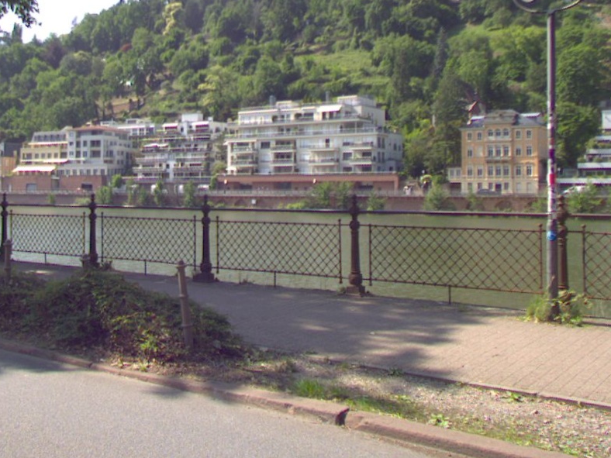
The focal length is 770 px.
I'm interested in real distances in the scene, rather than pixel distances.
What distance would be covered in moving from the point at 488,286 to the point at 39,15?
1652 centimetres

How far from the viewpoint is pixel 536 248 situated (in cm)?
946

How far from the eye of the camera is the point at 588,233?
29.6 ft

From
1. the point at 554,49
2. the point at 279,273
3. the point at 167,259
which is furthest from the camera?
the point at 167,259

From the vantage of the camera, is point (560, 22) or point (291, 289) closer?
point (560, 22)

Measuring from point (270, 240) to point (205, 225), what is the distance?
43.8 inches

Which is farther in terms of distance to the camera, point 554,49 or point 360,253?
point 360,253

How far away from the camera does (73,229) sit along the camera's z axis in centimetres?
1329

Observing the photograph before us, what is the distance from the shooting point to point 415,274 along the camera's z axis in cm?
1016

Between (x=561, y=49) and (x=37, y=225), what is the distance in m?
9.24

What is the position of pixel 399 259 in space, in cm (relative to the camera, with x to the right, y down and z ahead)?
(114, 36, 1024)

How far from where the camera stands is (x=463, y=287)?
989 cm

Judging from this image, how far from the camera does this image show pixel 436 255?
10.0 metres

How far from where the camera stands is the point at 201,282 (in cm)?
1172

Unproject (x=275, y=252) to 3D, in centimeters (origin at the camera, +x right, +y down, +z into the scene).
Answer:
(-45, 32, 1122)

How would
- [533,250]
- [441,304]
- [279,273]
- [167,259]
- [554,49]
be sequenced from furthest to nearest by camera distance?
[167,259], [279,273], [441,304], [533,250], [554,49]

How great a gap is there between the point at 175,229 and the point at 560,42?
604 cm

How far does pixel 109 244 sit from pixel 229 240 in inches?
98.0

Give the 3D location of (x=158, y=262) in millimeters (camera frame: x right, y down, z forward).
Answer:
(-2371, 538, 12404)

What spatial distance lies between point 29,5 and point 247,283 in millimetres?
13544

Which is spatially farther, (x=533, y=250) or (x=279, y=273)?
(x=279, y=273)

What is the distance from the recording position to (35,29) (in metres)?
21.1

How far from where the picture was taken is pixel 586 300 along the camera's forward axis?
890 centimetres
